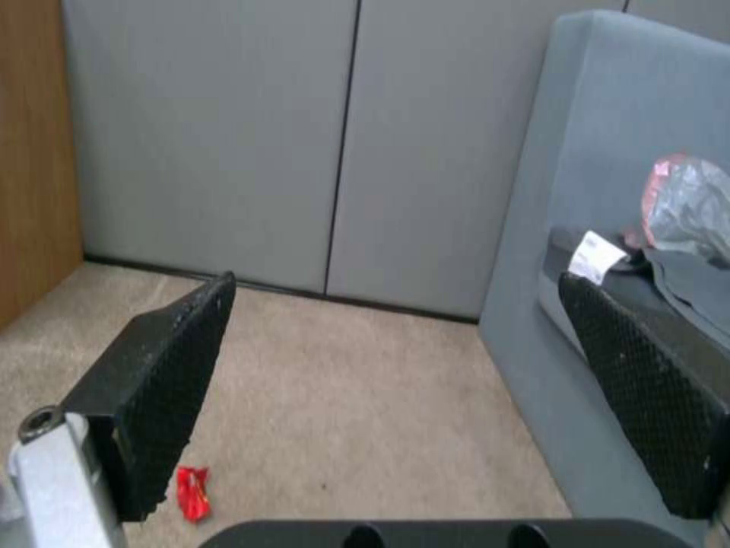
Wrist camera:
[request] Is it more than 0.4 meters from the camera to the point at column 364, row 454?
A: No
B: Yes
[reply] B
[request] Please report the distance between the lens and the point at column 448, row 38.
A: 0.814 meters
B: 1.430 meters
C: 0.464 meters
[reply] A
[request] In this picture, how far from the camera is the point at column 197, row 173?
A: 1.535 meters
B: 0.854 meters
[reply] B
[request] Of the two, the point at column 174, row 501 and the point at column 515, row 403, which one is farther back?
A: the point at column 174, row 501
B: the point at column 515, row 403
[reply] B
